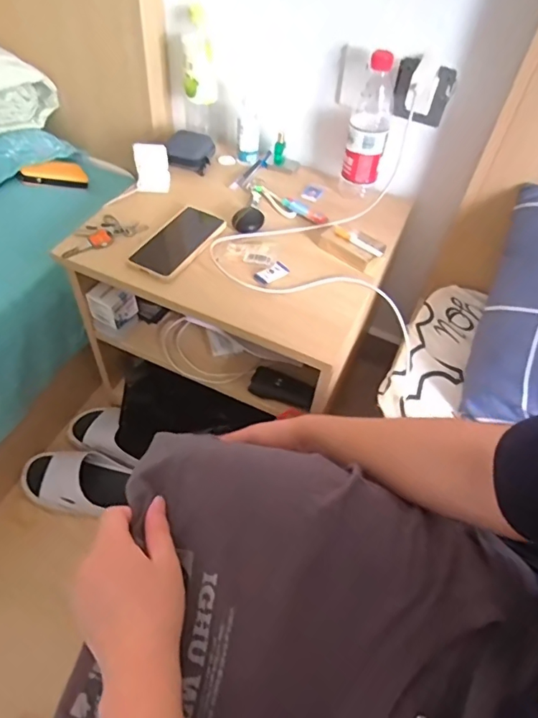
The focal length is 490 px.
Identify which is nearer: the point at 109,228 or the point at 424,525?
the point at 424,525

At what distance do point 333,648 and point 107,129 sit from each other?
100.5 cm

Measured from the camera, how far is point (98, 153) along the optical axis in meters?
1.043

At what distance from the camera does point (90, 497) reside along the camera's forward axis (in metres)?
0.903

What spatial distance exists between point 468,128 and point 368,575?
712 millimetres

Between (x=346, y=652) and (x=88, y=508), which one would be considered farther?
(x=88, y=508)

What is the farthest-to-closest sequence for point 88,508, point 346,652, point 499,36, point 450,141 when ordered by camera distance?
point 88,508 → point 450,141 → point 499,36 → point 346,652

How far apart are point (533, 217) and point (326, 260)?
30.0cm

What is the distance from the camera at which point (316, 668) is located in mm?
350

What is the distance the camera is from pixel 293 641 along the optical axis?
0.357 meters

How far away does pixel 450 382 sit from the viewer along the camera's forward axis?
736 millimetres

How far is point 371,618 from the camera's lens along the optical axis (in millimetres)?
366

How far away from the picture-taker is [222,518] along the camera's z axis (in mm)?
389

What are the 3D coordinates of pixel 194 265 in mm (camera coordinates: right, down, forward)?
(-109, -138, 713)

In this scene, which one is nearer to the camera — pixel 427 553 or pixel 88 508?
pixel 427 553

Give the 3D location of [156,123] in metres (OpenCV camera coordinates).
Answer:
(-0.222, -0.461, 0.952)

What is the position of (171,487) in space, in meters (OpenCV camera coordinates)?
(-0.082, 0.107, 0.404)

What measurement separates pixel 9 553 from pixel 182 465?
0.689m

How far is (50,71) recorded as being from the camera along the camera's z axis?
0.931 meters

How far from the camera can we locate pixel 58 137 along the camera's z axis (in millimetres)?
1028

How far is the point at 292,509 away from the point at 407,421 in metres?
0.147

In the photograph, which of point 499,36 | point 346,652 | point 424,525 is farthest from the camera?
point 499,36

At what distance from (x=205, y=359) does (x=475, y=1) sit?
2.112 feet
